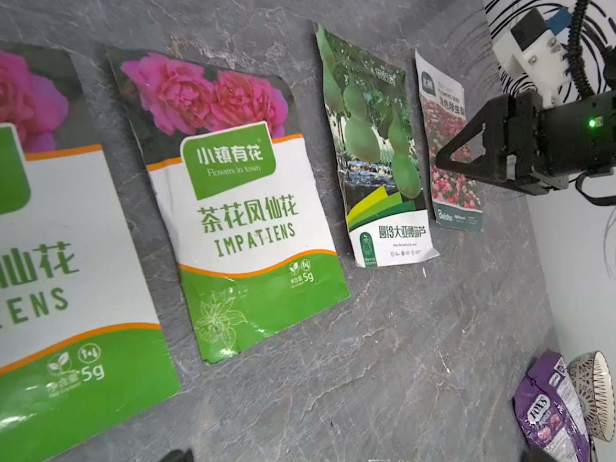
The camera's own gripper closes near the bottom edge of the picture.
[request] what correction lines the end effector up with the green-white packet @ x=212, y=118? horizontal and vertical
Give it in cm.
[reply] left 7.8 cm, then up 6.6 cm
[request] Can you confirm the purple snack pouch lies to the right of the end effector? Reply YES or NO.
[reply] YES
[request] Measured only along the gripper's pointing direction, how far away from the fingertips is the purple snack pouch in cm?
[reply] ~25.5 cm
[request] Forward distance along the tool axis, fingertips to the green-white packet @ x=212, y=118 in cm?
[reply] ~14.3 cm
